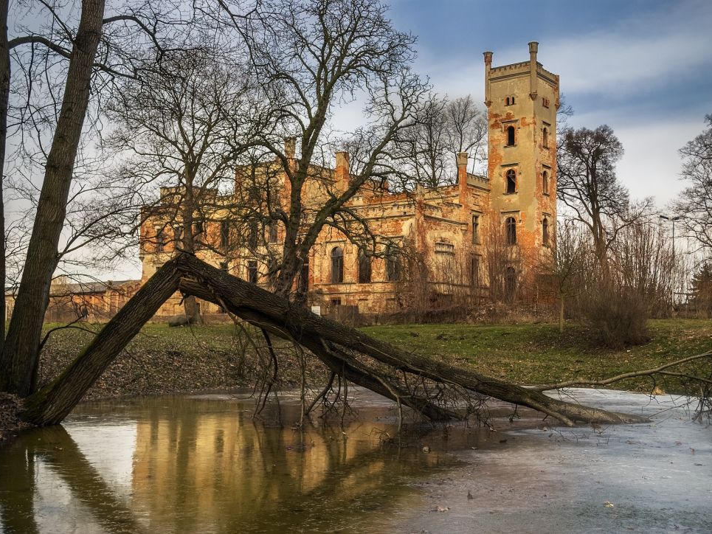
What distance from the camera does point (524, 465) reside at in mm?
9174

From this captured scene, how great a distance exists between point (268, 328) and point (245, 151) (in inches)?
602

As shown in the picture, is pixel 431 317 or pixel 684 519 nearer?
pixel 684 519

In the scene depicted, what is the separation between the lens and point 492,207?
60939 mm

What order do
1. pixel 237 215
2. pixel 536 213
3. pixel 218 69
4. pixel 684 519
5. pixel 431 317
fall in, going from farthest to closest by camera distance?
pixel 536 213 → pixel 431 317 → pixel 237 215 → pixel 218 69 → pixel 684 519

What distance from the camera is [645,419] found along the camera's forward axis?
44.1ft

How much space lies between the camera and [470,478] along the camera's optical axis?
330 inches

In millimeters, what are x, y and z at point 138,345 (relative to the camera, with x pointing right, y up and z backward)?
(-5712, -2063, -22065)

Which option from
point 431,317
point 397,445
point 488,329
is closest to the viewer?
point 397,445

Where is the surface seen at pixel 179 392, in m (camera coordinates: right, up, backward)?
(-3.79, -2.69, -18.06)

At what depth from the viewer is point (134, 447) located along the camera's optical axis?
10272mm

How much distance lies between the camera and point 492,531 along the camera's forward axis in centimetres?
619

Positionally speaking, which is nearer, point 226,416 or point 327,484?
point 327,484

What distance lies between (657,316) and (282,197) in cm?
1736

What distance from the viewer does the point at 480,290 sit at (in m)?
47.3

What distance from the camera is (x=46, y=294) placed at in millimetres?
11972

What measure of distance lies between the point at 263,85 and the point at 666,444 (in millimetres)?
16601

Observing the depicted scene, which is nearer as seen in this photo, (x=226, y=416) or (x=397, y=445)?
(x=397, y=445)

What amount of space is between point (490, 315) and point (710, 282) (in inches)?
416

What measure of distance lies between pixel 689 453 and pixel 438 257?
42241 millimetres

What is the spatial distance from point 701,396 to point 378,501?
25.4ft

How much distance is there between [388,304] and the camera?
50.9 m

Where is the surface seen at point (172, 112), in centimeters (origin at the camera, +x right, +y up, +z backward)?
(-292, 246, -1338)
